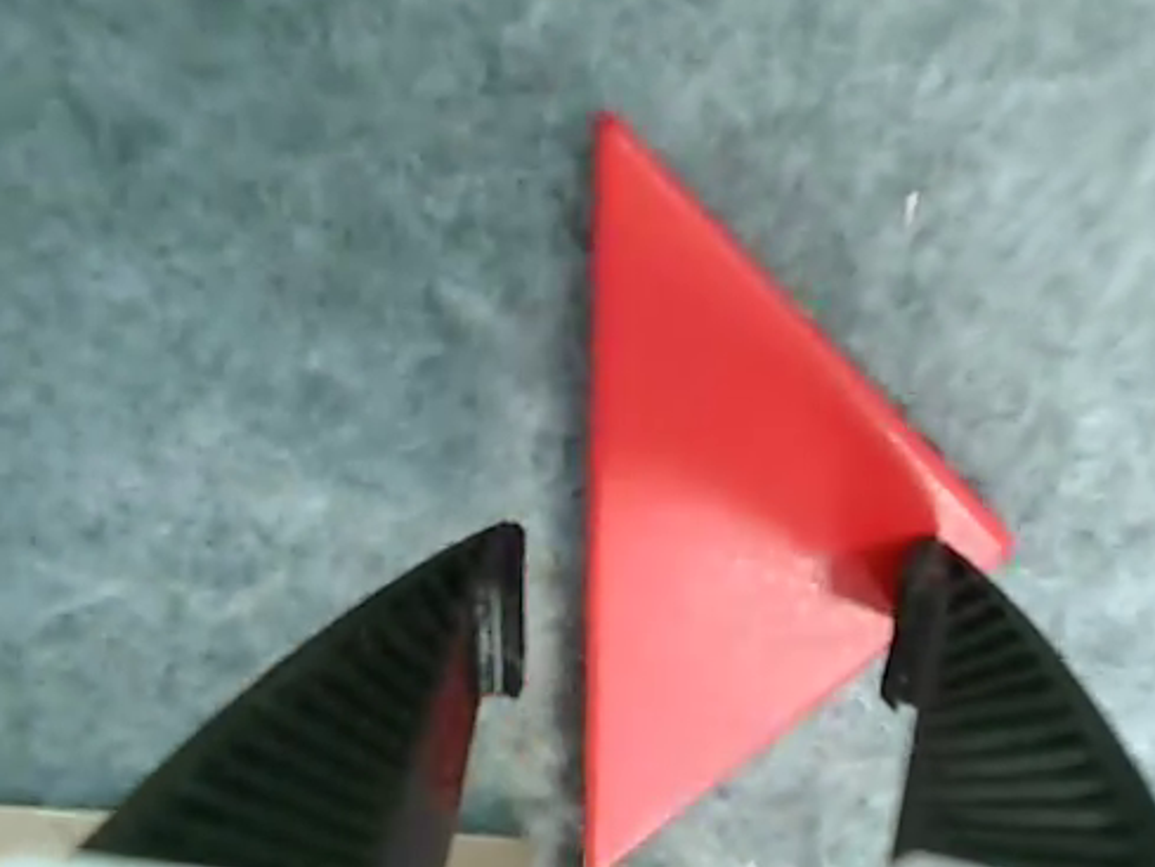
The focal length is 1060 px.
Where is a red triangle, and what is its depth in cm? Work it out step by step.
Location: (759, 485)
Edge pixels: (591, 494), (974, 498)
Span in the image = √((974 − 591)² + (498 − 494)²) = 383 px
Physical span ≈ 4.3 cm
Depth = focal length × physical span / span in the image = 1060 × 4.3 / 383 = 11.9 cm
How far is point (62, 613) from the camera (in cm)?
13.5
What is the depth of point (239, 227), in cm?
11.7
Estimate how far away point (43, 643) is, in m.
0.14
